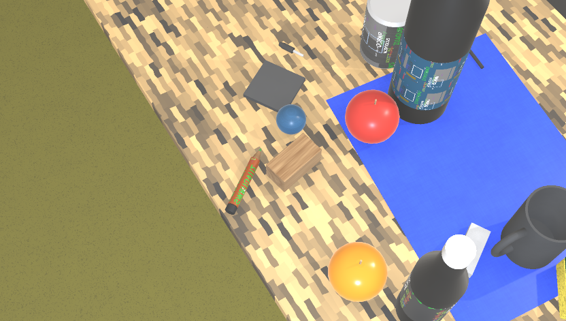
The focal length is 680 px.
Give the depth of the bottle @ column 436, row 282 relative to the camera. 708 mm
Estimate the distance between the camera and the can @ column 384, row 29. 938 mm
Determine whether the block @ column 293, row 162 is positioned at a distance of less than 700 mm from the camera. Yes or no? no
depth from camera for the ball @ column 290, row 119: 941 mm
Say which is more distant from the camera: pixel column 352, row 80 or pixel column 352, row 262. pixel column 352, row 80
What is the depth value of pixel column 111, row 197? 1746 mm
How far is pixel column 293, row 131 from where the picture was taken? 951 mm
